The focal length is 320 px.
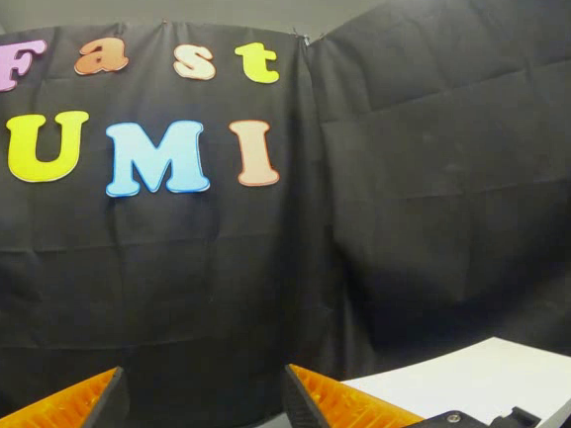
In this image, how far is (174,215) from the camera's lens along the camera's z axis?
41.04 inches

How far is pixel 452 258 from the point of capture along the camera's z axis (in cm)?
87.0

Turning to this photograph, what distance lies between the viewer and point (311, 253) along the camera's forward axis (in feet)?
4.021

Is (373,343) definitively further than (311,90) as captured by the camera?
No

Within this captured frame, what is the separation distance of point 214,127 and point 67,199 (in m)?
0.611

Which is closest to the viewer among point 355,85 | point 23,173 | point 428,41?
point 23,173

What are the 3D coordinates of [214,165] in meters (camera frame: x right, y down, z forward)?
(-0.250, -0.203, 1.136)

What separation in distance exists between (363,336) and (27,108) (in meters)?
1.578

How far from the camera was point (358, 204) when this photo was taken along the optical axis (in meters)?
1.129

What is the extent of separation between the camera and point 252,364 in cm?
110.6

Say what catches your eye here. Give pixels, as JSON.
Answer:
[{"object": "flat panel", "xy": [488, 381]}]

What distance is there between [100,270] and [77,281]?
8.9 centimetres

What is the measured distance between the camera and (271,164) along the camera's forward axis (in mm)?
1247

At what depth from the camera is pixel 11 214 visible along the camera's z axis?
2.570 feet

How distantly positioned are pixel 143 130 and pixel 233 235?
21.22 inches

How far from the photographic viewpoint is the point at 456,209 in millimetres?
880

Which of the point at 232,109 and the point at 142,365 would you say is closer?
the point at 142,365

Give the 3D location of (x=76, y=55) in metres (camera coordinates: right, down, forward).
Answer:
(-0.788, -0.774, 0.969)
